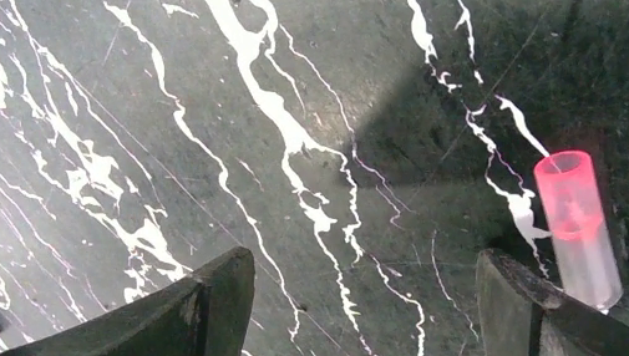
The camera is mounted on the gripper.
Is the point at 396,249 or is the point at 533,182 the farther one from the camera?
point at 396,249
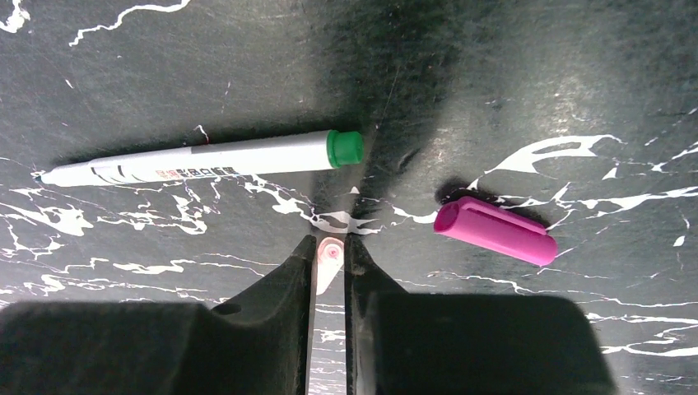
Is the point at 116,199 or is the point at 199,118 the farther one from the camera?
point at 116,199
